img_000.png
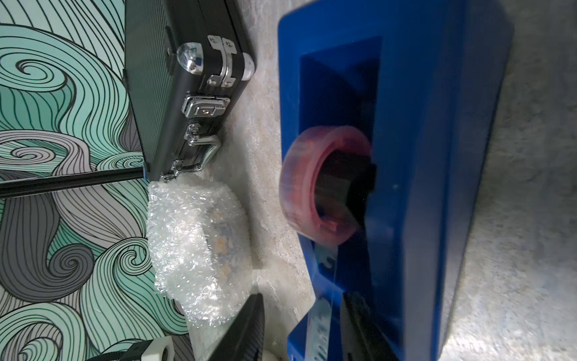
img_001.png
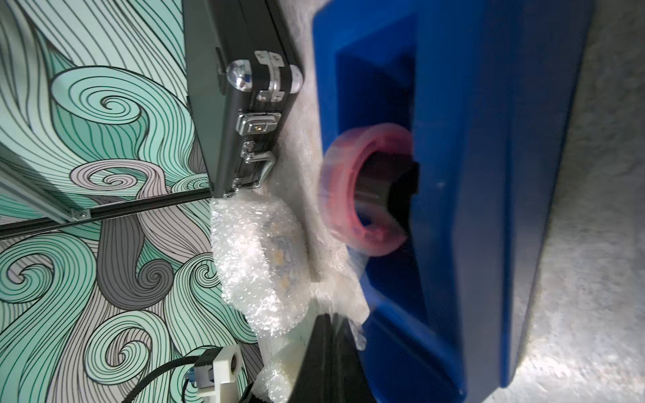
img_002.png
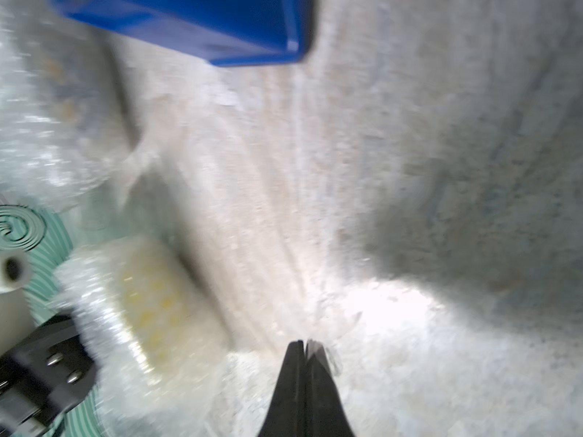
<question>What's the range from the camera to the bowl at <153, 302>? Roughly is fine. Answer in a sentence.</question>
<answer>The camera is 18 centimetres from the bowl at <153, 302>.</answer>
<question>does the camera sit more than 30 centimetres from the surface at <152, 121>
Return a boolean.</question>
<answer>False</answer>
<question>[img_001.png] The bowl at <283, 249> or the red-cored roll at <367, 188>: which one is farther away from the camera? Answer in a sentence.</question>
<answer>The bowl lies farther out.</answer>
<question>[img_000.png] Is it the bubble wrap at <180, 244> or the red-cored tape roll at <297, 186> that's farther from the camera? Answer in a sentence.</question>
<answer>That would be the bubble wrap.</answer>
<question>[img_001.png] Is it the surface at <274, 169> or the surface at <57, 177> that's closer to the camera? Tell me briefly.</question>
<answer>The surface at <274, 169>.</answer>
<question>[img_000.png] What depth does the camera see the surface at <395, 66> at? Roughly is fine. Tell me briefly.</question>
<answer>Depth: 6 centimetres.</answer>
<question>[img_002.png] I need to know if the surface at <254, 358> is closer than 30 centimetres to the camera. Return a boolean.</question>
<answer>True</answer>
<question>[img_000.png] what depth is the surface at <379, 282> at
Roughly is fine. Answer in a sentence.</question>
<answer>It's 7 centimetres away.</answer>
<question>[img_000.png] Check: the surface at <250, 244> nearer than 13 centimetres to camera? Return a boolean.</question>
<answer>False</answer>
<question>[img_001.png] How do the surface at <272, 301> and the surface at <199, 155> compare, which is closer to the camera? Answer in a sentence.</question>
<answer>The surface at <272, 301> is nearer.</answer>
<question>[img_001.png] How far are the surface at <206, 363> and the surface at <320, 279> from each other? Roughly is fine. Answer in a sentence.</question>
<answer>They're about 18 centimetres apart.</answer>
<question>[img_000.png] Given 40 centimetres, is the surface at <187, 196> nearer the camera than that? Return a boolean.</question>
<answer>True</answer>
